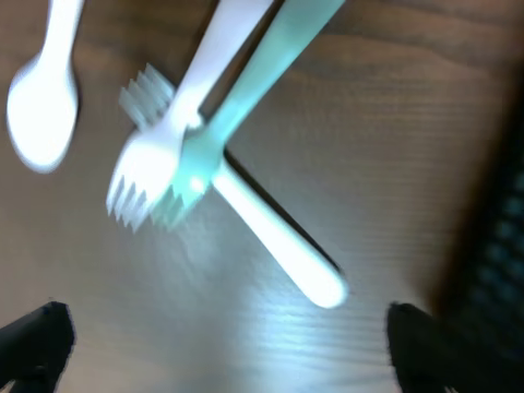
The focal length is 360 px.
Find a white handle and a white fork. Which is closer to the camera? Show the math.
White handle: pixel (313, 273), depth ~ 20.4 cm
White fork: pixel (149, 159), depth ~ 16.4 cm
Comparison: 16.4 < 20.4
Answer: white fork
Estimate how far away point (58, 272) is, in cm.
20.8
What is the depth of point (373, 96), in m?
0.17
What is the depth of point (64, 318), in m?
0.09
